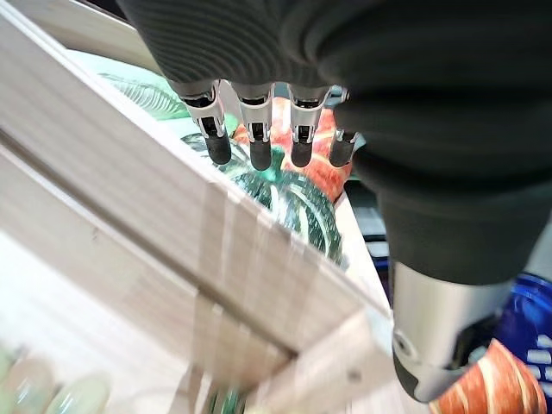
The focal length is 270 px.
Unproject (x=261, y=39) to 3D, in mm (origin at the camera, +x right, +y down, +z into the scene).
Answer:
(-5, -45, 66)

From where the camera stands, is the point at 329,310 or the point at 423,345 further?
the point at 329,310

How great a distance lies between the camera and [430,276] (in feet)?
0.221

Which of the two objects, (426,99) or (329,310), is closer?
(426,99)

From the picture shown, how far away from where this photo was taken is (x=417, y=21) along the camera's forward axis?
0.135ft

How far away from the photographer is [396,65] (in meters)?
0.046

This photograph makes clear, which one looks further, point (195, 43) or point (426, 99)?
point (195, 43)

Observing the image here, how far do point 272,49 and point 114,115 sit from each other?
0.320ft

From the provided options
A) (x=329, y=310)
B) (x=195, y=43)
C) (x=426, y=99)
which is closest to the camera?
(x=426, y=99)

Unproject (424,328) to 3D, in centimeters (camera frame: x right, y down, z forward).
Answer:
(4.0, 3.0, 7.6)

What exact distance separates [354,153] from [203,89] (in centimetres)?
7.2

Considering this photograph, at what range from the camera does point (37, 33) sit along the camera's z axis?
0.110m

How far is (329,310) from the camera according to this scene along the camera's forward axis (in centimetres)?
17.9

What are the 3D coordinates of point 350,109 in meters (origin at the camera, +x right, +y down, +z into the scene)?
(0.015, -0.024, 0.058)

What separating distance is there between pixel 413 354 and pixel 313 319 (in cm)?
10.6

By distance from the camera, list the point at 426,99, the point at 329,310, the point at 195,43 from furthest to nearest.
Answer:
the point at 329,310
the point at 195,43
the point at 426,99

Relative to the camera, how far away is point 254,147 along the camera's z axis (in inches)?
6.19

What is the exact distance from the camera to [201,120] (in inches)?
5.20

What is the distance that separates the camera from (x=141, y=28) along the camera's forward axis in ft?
0.212

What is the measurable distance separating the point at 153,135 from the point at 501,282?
0.474 feet

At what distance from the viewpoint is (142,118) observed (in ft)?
0.426

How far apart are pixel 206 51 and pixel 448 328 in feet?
0.323

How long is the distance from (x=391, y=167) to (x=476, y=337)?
54 millimetres
